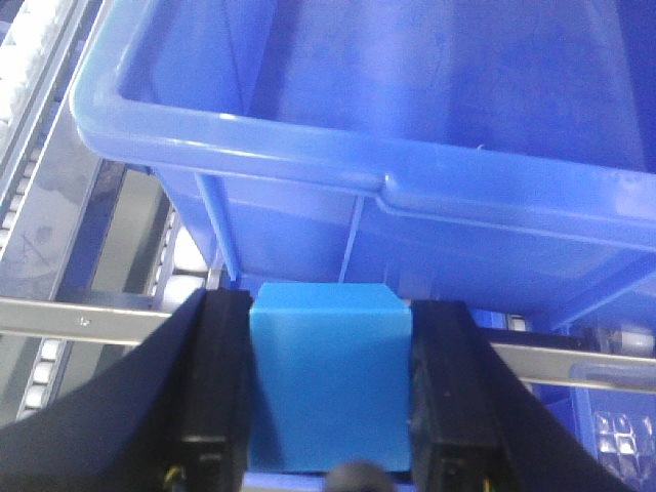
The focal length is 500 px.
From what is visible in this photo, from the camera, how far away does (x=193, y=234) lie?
288 mm

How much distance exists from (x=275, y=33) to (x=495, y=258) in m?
0.284

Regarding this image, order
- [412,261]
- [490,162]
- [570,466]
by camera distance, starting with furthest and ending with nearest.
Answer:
[412,261], [490,162], [570,466]

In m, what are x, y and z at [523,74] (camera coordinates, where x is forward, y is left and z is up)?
(0.427, -0.174, 0.123)

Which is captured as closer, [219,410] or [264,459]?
[219,410]

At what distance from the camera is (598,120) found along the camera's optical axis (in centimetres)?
41.0

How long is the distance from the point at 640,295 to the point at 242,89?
0.922ft

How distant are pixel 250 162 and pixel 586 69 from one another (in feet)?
1.229

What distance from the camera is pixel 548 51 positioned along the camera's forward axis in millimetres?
441

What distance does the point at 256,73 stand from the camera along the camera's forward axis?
408mm

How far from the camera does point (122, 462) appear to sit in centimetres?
5.9

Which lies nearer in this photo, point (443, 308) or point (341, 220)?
point (443, 308)

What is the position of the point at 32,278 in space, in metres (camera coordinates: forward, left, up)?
(0.299, 0.166, -0.034)

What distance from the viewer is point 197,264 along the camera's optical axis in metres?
0.343

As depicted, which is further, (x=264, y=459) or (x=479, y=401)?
(x=264, y=459)

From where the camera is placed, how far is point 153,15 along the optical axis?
207 mm

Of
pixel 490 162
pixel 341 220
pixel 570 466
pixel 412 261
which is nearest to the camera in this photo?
pixel 570 466

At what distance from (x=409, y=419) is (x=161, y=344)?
5.1cm

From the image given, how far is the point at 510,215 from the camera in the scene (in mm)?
176

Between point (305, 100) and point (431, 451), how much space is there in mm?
351

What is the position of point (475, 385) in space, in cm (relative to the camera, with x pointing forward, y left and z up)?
(8.6, -2.7, -2.8)

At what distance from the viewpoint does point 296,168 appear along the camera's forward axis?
0.590ft

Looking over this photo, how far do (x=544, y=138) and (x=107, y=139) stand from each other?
0.337 meters
